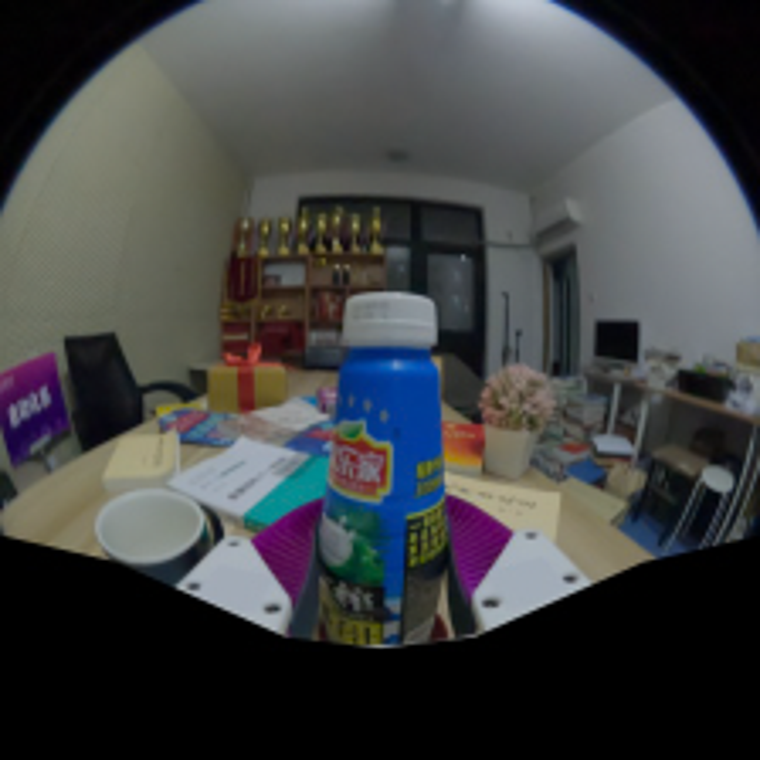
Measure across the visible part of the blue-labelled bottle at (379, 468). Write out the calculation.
Physical span ~ 3.8 cm
Opposite edges: (330, 468), (442, 468)
Span in pixels = 442 - 330 = 112 px
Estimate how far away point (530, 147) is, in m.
1.98
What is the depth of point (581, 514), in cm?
27.9
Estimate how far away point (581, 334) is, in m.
2.58
